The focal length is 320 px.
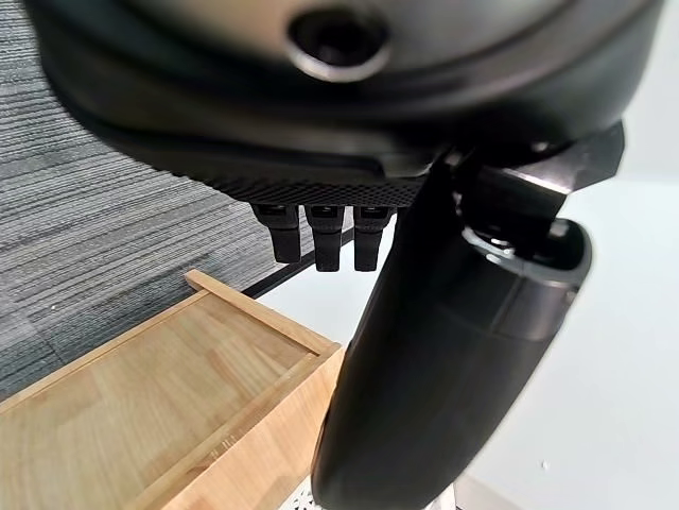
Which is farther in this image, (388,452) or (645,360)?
(645,360)

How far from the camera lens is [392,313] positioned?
0.07m

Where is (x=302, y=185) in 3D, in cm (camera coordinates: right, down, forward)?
(-1.3, -2.0, 8.0)

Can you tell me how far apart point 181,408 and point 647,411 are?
503mm

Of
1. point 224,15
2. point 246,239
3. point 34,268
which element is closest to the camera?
point 224,15

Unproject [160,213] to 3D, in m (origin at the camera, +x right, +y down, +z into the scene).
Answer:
(-0.360, -0.102, 0.602)

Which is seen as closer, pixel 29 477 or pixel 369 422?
pixel 369 422

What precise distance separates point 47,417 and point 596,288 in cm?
76.9

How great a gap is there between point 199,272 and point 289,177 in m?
0.64

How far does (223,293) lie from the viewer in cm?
52.2

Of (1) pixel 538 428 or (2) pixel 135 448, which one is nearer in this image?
(2) pixel 135 448

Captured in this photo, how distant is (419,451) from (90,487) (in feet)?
1.23

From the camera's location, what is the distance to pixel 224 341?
422mm

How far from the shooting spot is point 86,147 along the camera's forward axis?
50.9 centimetres

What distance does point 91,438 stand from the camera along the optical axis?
13.33 inches

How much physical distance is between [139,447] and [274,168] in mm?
376

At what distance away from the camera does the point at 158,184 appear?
0.59 m

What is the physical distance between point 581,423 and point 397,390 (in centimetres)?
40.1

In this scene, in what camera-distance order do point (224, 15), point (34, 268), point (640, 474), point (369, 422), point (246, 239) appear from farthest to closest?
point (246, 239), point (34, 268), point (640, 474), point (369, 422), point (224, 15)

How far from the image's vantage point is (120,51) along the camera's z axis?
0.04m

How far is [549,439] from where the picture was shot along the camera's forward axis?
350 mm

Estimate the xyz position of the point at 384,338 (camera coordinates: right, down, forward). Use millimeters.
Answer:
(6, 15, 67)

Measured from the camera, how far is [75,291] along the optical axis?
21.32 inches
